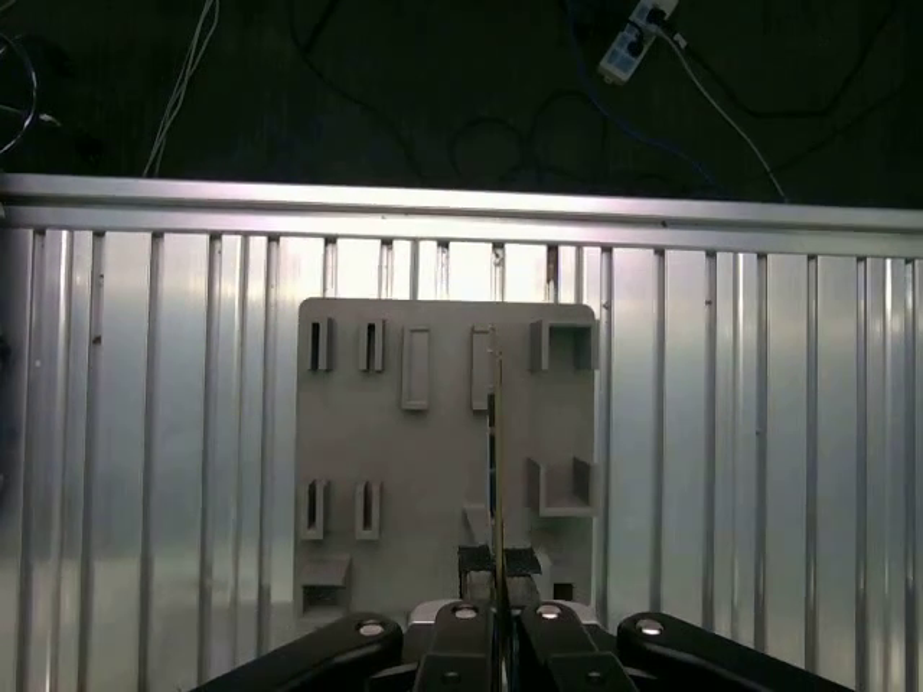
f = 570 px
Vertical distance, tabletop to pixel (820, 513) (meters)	0.000
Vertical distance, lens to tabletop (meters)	0.406
